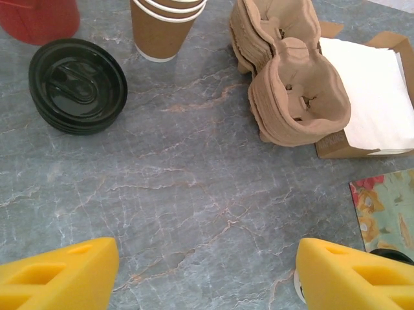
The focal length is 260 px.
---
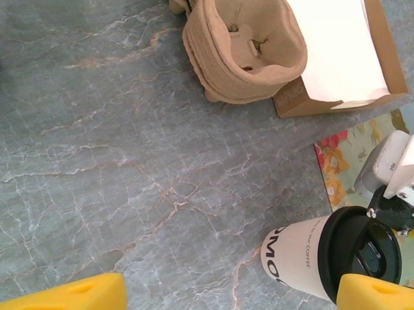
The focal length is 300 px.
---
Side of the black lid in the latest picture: right.
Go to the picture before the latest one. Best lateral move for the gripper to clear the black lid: right.
